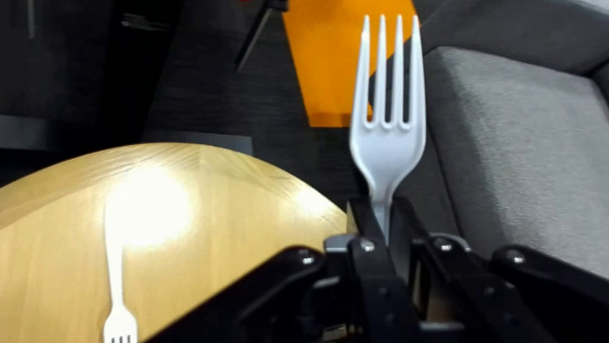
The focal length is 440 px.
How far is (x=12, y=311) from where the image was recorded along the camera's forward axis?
34.0 centimetres

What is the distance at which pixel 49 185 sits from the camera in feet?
1.28

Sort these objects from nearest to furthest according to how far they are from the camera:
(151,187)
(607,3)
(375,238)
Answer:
(375,238), (151,187), (607,3)

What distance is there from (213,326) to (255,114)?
1.19m

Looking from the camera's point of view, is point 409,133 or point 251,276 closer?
point 251,276

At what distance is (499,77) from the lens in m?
1.02

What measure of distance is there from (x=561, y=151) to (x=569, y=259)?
0.27 meters

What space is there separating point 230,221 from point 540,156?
791 millimetres

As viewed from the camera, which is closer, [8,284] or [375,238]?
[375,238]

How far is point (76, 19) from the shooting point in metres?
1.16

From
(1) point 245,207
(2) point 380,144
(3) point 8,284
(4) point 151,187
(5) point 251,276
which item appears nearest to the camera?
(5) point 251,276

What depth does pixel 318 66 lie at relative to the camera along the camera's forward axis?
144.3 cm

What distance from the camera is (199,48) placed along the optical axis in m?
1.26

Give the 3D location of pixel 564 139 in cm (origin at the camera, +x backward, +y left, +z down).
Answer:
(-104.1, -61.2, -7.6)

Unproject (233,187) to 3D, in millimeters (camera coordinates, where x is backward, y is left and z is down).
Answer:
(-475, 77, 18)

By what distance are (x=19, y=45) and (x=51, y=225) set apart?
2.972 ft

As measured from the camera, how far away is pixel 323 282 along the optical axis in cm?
12.0

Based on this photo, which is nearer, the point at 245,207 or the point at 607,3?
the point at 245,207

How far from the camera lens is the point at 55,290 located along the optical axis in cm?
36.0

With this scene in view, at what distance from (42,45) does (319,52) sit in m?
0.81

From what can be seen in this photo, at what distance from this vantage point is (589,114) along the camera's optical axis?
1.14m

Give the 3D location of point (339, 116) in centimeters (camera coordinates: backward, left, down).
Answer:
(-140.7, -11.3, -17.6)

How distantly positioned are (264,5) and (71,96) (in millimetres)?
803
